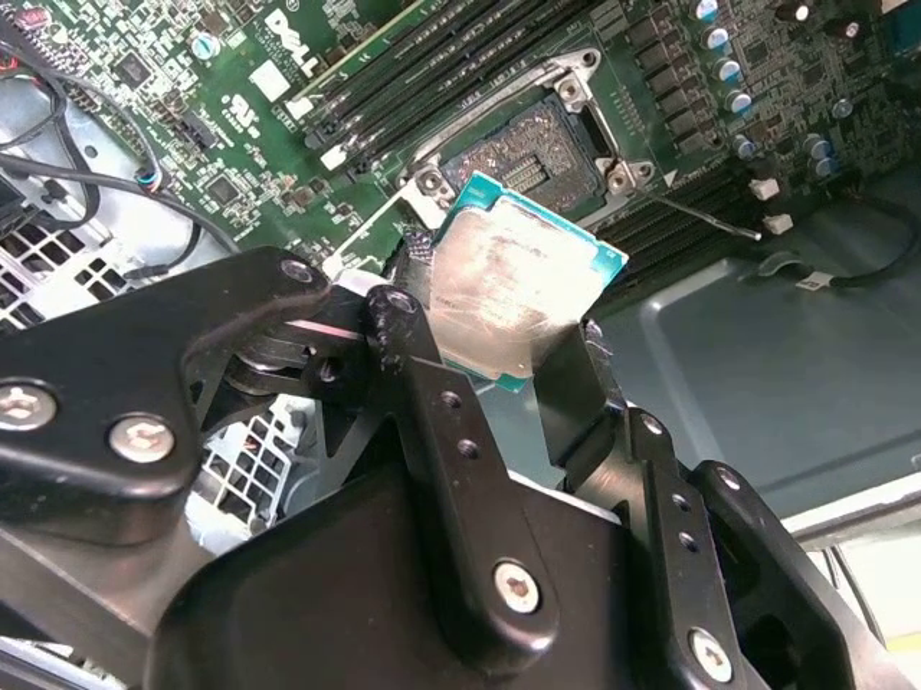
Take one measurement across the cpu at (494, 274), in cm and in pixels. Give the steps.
Real span ≈ 4.2 cm
Endpoints: (438, 230), (564, 329)
Apparent span = √((564 - 438)² + (329 - 230)²) = 160 px
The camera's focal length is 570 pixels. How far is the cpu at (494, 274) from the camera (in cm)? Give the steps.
Depth = focal length · real span / apparent span = 570 · 4.2 / 160 = 15.0 cm
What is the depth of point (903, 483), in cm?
16.1
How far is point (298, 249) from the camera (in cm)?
28.5
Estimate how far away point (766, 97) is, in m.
0.239
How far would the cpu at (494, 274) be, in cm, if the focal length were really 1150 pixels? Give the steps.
Depth = focal length · real span / apparent span = 1150 · 4.2 / 160 = 30.2 cm
